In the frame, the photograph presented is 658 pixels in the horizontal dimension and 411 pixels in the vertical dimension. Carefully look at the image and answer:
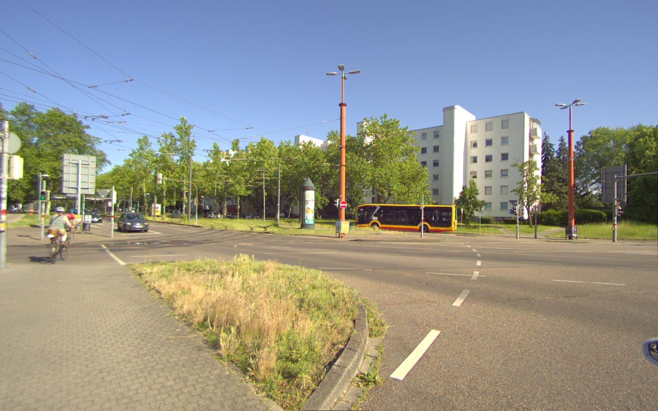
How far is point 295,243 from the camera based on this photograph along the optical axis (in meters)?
16.8

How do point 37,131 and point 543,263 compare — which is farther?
point 37,131

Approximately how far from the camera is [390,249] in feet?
46.5

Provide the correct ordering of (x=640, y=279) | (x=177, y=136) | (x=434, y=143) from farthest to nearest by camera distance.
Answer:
(x=434, y=143)
(x=177, y=136)
(x=640, y=279)

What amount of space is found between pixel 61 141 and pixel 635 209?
296ft

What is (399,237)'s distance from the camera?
23.5 m

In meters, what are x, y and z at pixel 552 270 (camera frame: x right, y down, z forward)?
(6.02, 1.65, 9.19)

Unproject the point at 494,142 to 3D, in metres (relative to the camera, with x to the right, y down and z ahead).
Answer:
(29.03, -11.18, 59.98)

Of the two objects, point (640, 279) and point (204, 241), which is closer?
point (640, 279)

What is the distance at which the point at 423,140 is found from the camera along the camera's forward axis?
6911cm

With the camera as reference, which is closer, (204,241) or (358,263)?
(358,263)

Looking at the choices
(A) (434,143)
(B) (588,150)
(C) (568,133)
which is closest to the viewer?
(C) (568,133)

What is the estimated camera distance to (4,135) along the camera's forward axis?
9.15 metres

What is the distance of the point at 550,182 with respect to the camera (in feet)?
237

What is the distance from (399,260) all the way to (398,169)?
44100mm

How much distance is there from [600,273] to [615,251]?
8.54 metres

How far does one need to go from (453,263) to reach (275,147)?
4607 centimetres

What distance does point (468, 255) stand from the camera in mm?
12282

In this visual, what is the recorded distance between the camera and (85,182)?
29.9m

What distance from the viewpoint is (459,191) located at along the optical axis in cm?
5132

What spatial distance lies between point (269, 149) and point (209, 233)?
97.9 feet

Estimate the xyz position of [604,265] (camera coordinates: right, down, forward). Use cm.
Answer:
(823, 168, 1016)

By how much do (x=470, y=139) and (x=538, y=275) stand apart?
60439 millimetres
